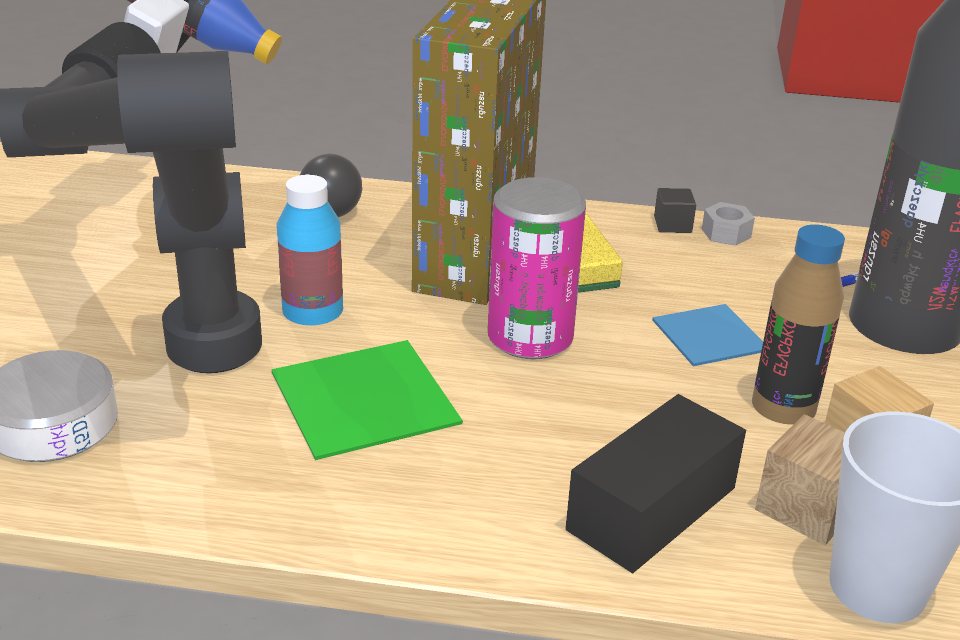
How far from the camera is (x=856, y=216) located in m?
2.930

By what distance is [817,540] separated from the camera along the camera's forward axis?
0.729m

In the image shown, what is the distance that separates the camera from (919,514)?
617 millimetres

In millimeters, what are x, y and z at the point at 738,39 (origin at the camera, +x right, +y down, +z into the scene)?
(869, -943, 3976)

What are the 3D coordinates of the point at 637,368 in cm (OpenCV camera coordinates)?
(11.7, 3.6, 87.8)

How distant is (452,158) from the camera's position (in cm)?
88.2

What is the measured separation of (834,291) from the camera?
0.776 m

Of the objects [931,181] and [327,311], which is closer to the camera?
[931,181]

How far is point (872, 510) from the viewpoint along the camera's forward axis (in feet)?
2.075

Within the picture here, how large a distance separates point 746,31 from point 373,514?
3625mm

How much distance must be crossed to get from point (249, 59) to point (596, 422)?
10.119 feet

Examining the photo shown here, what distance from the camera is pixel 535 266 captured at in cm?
83.5

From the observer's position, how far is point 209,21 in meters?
1.086

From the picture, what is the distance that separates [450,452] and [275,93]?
2825mm

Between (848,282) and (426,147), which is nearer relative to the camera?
(426,147)

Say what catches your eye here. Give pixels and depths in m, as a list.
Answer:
- box (470, 135): 0.868 m

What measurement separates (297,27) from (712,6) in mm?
1490

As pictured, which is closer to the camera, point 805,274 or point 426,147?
point 805,274
